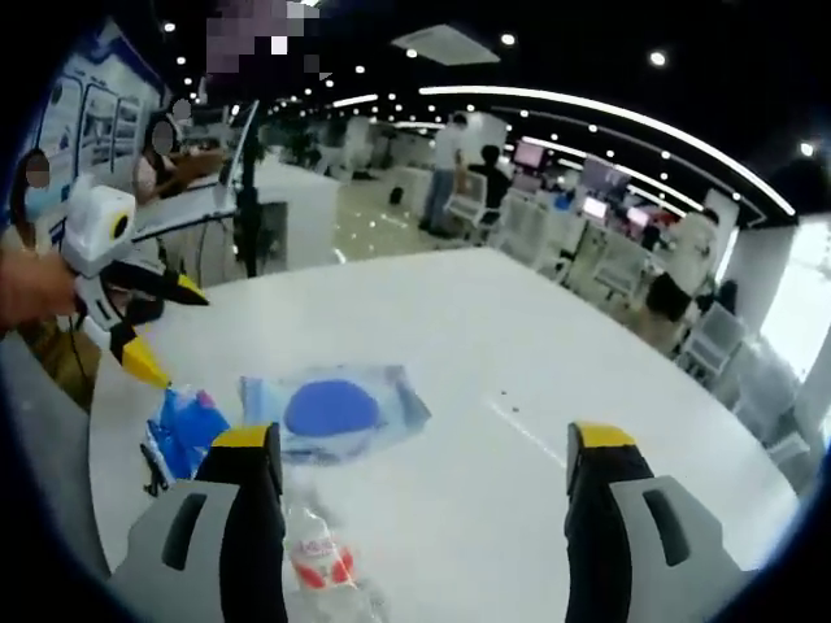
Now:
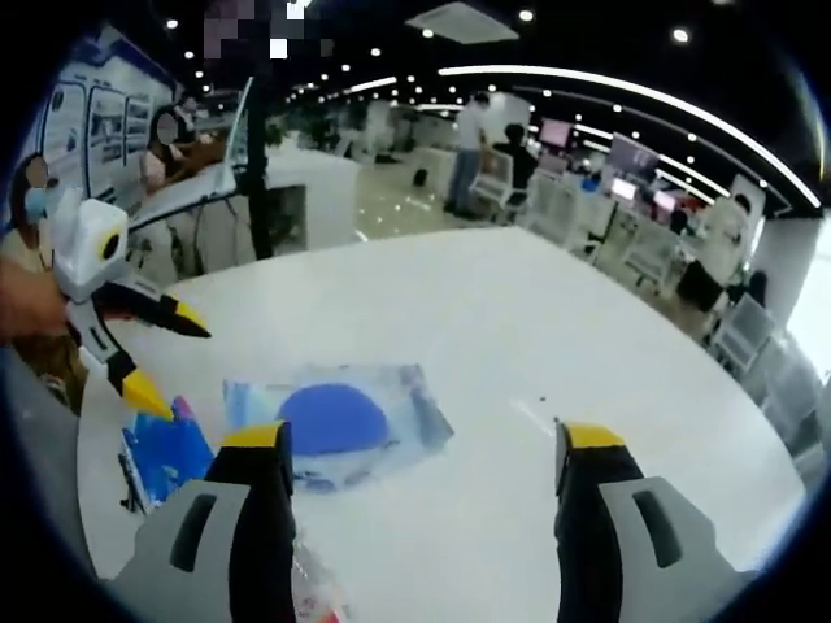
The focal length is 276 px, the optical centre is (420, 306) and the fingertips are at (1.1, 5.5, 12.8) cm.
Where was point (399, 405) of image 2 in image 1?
[387, 395]
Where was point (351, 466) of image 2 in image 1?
[350, 443]
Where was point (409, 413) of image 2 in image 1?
[395, 401]
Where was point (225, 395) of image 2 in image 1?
[243, 389]
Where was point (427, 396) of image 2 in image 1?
[409, 388]
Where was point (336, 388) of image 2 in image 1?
[337, 383]
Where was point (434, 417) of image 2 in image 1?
[415, 404]
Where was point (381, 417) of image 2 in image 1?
[373, 404]
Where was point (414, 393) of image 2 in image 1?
[399, 386]
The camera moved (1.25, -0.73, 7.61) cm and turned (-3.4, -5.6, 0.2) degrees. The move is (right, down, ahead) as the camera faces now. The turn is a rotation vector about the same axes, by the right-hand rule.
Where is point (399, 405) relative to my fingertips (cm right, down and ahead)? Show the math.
In image 1: (387, 395)
Lens distortion: small
Without the rotation = (387, 395) rotated by (3.4, 5.6, -0.2) degrees = (415, 377)
Parallax in y = 377 − 405 = -28 px
Pixels from centre = 377 − 306 = 71 px
Depth = (focal length × move down − pixels from centre × move ahead) ÷ parallax = (276 × (-0.73) − 71 × 7.61) ÷ (-28) = (-201.48 − 540.31) ÷ (-28) = -741.79 ÷ (-28) = 26.5 cm
Right of the camera ≈ -2.2 cm
Down from the camera ≈ 10.0 cm
Offset = (right, down, depth) − fingertips = (-2.2, 10.0, 26.5) − (1.1, 5.5, 12.8) = (-3.3, 4.5, 13.7) cm
Is that point where the fingertips would close? no
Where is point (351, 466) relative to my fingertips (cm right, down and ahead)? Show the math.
In image 1: (350, 443)
Lens distortion: too large to triangulate
Depth ≈ 20.9 cm
Right of the camera ≈ -6.1 cm
Down from the camera ≈ 14.2 cm
Offset = (right, down, depth) − fingertips = (-6.1, 14.2, 20.9) − (1.1, 5.5, 12.8) = (-7.2, 8.7, 8.1) cm
Is that point where the fingertips would close? no
